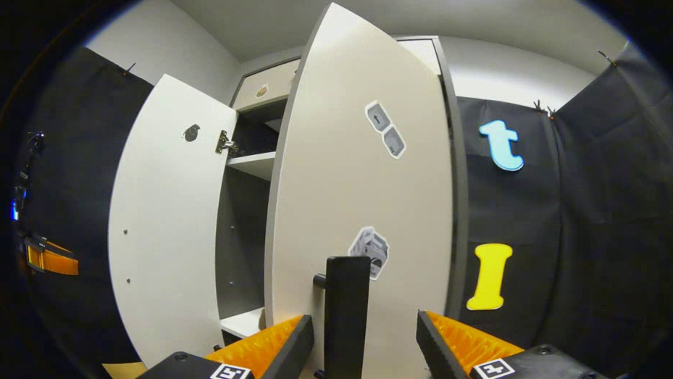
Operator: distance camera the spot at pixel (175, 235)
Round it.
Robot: 0.38 m
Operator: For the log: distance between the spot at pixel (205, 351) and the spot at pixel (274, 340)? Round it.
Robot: 0.50 m
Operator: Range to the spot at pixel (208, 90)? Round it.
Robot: 1.87 m
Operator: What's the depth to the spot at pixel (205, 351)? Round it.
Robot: 0.34 m
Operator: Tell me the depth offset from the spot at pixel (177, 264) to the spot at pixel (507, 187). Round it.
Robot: 0.40 m
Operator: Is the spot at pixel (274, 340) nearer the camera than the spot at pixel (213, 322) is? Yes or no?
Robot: yes
